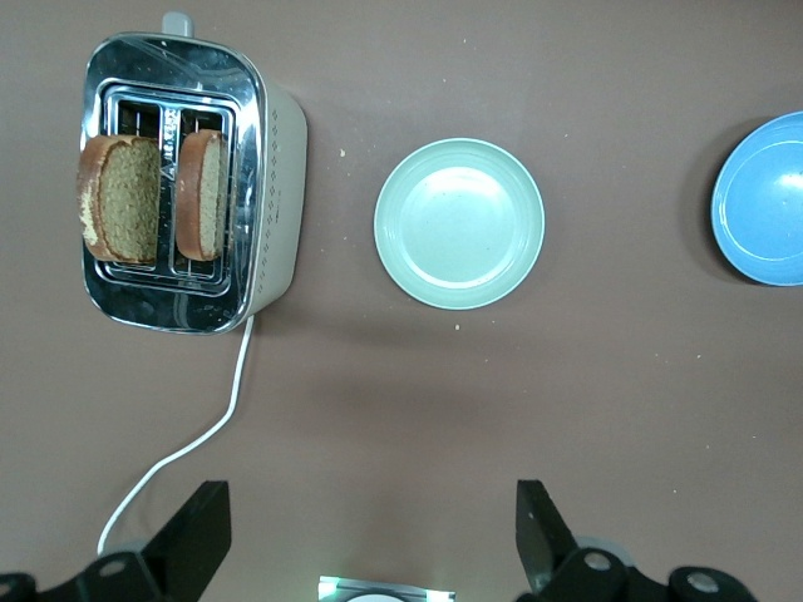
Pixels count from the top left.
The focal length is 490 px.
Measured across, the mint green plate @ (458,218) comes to 0.20 meters.
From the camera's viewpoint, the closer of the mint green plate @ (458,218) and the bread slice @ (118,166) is the bread slice.
